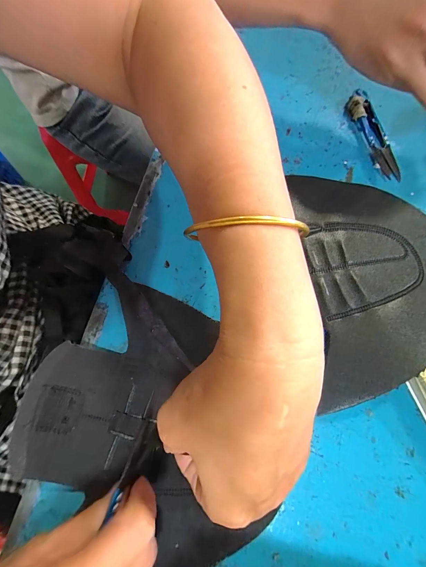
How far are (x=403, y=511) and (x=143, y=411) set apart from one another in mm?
188

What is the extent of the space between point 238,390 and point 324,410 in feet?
0.431

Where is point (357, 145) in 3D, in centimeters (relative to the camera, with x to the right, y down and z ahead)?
(14.5, -13.9, 26.2)

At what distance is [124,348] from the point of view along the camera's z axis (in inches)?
7.98

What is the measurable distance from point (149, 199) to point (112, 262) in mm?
75

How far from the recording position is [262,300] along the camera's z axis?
94 millimetres

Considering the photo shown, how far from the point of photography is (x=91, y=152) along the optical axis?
53.7 cm

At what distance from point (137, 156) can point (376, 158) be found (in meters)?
0.412

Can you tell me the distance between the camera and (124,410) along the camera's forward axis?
0.186 metres

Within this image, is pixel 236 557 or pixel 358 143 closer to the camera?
pixel 236 557

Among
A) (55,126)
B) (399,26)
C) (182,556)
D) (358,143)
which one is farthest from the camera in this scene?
(55,126)

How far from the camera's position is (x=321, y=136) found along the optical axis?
0.867 feet

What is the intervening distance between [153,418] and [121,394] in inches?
1.15

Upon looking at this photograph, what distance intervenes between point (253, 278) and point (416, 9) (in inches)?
8.90

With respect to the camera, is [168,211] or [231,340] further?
[168,211]

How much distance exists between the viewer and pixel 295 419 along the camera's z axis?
0.097 meters

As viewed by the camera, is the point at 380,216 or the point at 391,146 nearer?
the point at 380,216

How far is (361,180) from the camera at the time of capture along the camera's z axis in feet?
0.815

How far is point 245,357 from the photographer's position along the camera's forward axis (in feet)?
0.302

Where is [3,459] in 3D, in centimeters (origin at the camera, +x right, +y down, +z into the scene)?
(-20.8, 17.6, 25.5)

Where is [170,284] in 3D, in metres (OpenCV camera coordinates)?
(-0.036, 0.001, 0.218)

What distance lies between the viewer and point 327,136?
0.863ft

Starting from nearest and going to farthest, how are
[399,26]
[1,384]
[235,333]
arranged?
[235,333]
[399,26]
[1,384]
